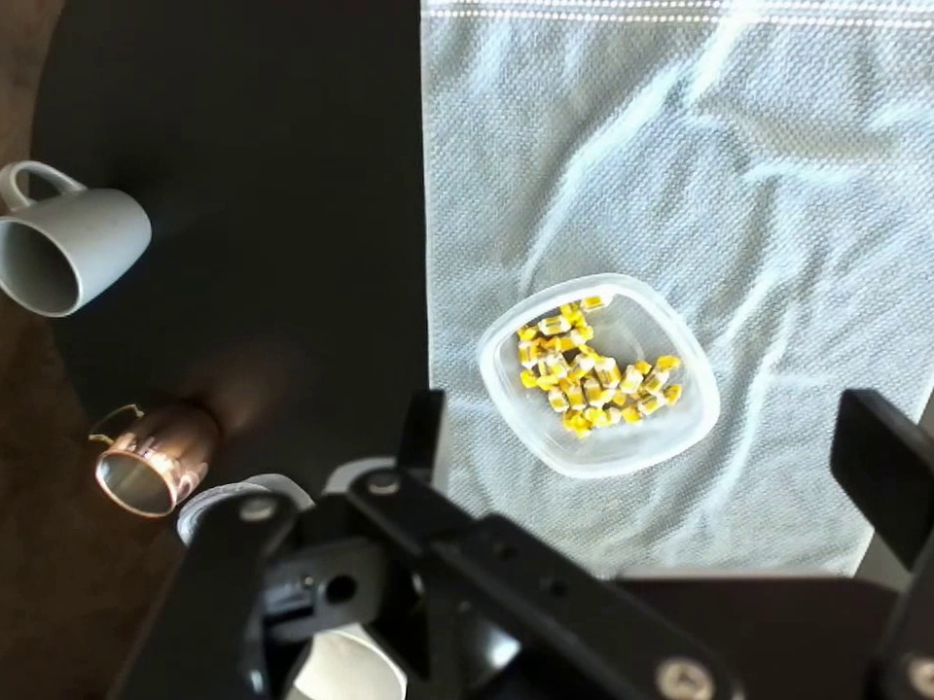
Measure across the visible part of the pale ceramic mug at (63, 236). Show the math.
Physical size ≈ 11.8 cm
Endpoints: (35, 313), (82, 185)
Size in pixels = √((82 - 35)² + (313 - 185)²) = 136 px
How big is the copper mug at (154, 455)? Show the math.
Physical size ≈ 10.8 cm
Endpoints: (153, 410), (157, 516)
Size in pixels = √((157 - 153)² + (516 - 410)²) = 106 px
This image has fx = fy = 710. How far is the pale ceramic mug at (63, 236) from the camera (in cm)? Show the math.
Depth = focal length × physical size / size in pixels = 710 × 11.8 / 136 = 61.6 cm
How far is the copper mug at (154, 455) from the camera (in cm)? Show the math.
Depth = focal length × physical size / size in pixels = 710 × 10.8 / 106 = 72.3 cm
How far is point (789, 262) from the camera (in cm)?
52.9
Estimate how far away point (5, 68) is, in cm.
161.8
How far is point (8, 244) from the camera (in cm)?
59.0
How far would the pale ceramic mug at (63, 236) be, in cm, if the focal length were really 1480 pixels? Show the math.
Depth = focal length × physical size / size in pixels = 1480 × 11.8 / 136 = 128.4 cm
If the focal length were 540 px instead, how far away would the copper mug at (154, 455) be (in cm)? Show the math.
Depth = focal length × physical size / size in pixels = 540 × 10.8 / 106 = 55.0 cm
